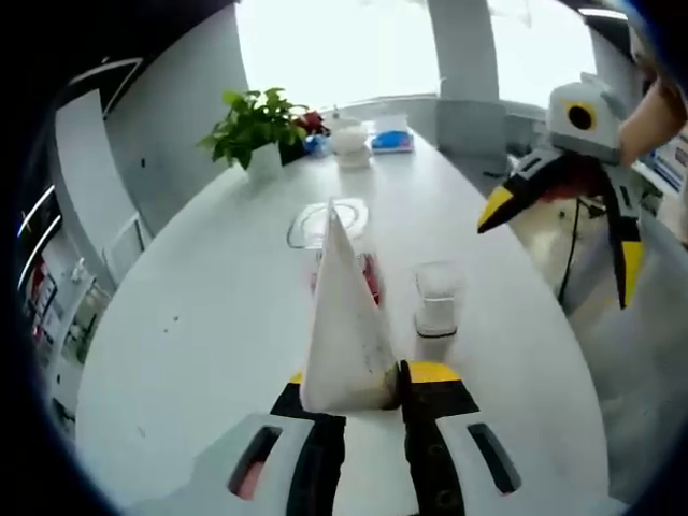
(1) How far apart are the table at (204, 323) and pixel (388, 268) in real space, point to point?
1) 6.8 in
2) 11.9 in
Solution: 2
(2) Say the depth of the table at (204, 323).
1) 11.3 in
2) 22.7 in
Solution: 1
(3) From this vantage point, how far off is pixel (296, 344)?
1) 14.7 in
2) 9.7 in
Solution: 2
